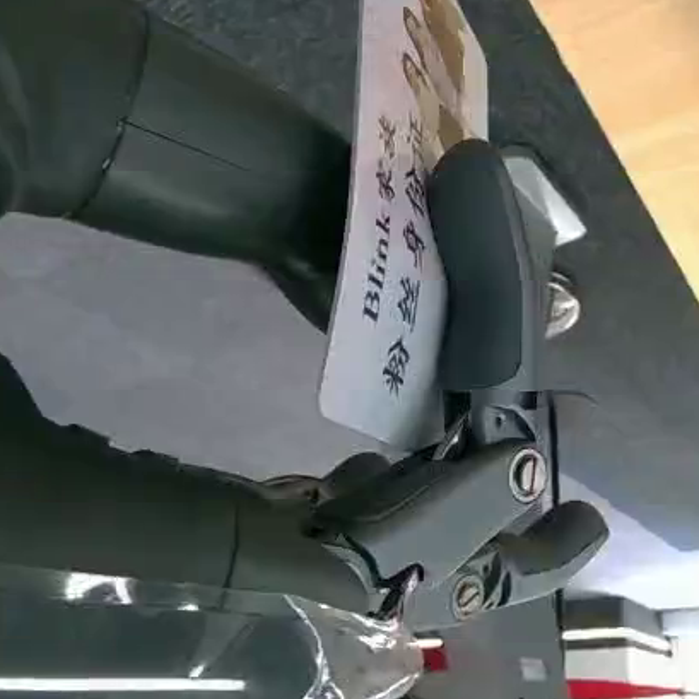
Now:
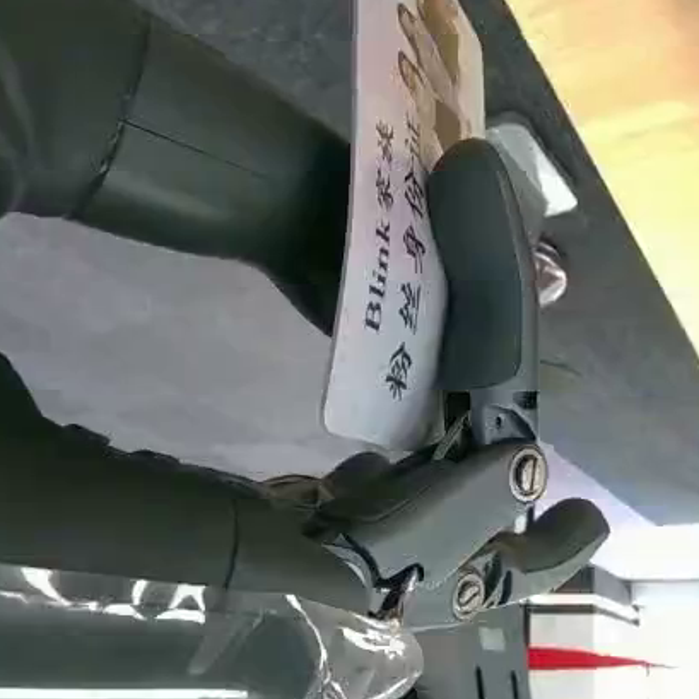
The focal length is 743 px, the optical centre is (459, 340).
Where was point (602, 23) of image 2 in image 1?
[626, 38]
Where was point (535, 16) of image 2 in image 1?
[564, 35]
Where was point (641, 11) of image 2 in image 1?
[662, 24]
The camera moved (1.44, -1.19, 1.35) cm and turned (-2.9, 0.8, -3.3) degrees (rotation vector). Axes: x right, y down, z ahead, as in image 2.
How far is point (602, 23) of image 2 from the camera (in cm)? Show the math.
In image 1: (626, 38)
Lens distortion: small
Without the rotation = (626, 38) rotated by (2.9, -0.8, 3.3) degrees = (637, 4)
Parallax in x = 637 - 602 = 35 px
Pixels from centre = 637 - 459 = 178 px
Depth = (focal length * move right - pixels from centre * move ahead) / parallax = (743 * 1.44 - 178 * 1.35) / 35 = (1069.92 - 240.3) / 35 = 829.62 / 35 = 23.7 cm
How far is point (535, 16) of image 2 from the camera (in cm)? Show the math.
In image 1: (564, 35)
Lens distortion: small
Without the rotation = (564, 35) rotated by (2.9, -0.8, 3.3) degrees = (574, -3)
Parallax in x = 574 - 535 = 39 px
Pixels from centre = 574 - 459 = 115 px
Depth = (focal length * move right - pixels from centre * move ahead) / parallax = (743 * 1.44 - 115 * 1.35) / 39 = (1069.92 - 155.25) / 39 = 914.67 / 39 = 23.5 cm
